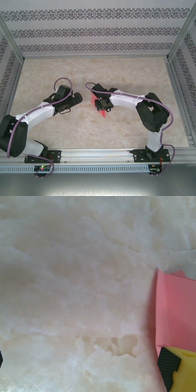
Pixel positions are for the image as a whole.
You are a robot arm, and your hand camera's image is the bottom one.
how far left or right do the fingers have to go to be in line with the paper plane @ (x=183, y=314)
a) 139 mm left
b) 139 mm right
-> b) 139 mm right
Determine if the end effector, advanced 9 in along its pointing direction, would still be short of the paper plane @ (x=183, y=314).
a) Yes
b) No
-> b) No
